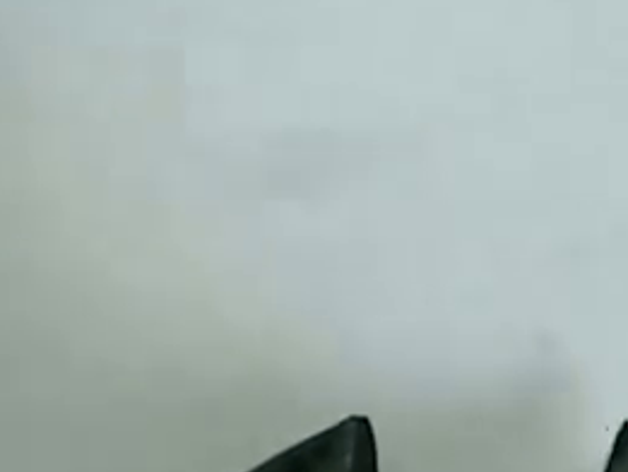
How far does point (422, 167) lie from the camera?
0.147 metres

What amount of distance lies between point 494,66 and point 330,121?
23mm

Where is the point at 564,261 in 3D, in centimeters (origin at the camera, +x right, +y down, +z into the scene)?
(3.4, 0.3, 14.4)

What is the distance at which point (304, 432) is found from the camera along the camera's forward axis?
157mm

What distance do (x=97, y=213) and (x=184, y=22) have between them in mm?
29

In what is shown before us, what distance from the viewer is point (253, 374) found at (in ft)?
0.516

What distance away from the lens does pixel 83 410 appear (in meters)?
0.164

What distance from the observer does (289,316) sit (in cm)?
15.4

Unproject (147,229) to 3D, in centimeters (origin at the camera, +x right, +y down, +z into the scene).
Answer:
(-2.3, -0.1, 15.6)

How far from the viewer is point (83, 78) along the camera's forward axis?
15.4 cm

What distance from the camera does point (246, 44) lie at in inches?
5.87

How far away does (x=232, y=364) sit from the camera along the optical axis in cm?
15.8

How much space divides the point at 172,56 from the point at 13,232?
34mm

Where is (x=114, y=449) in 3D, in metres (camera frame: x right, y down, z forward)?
(-0.029, 0.032, 0.164)

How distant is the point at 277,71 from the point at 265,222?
0.021 metres

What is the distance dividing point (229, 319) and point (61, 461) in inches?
1.36

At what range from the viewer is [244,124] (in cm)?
15.1

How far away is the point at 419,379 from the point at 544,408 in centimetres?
1.8
